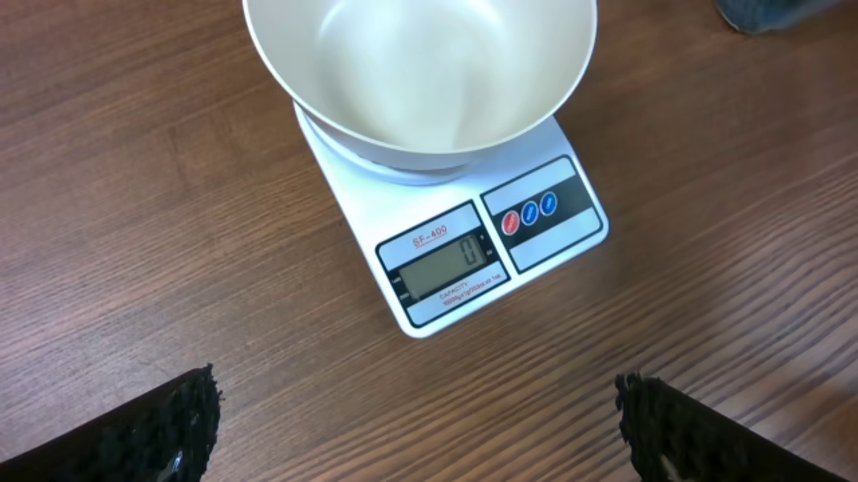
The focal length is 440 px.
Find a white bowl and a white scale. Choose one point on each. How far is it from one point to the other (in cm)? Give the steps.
White bowl: at (416, 67), depth ≈ 26.4 cm
White scale: at (489, 248), depth ≈ 26.8 cm
Gap in the image plane ≈ 11.9 cm
Depth gap = 26.8 - 26.4 = 0.4 cm
Total distance = sqrt(gap in the image plane^2 + depth gap^2) = sqrt(11.9^2 + 0.4^2) = 11.9 cm
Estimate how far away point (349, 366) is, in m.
0.263
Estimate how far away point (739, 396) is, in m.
0.289
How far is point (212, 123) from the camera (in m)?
0.282
